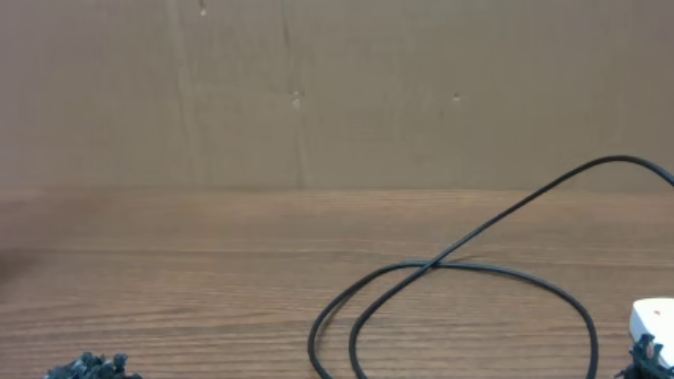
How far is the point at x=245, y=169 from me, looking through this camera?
68.0 cm
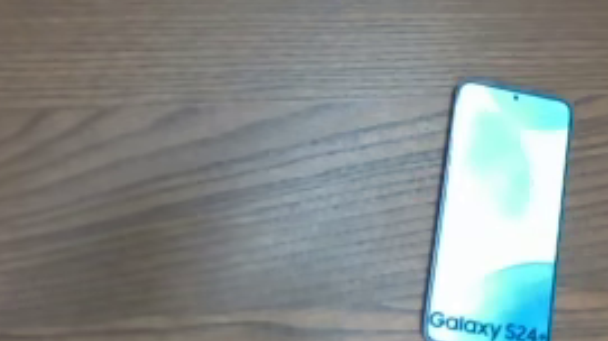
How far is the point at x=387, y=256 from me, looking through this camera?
43.3 cm
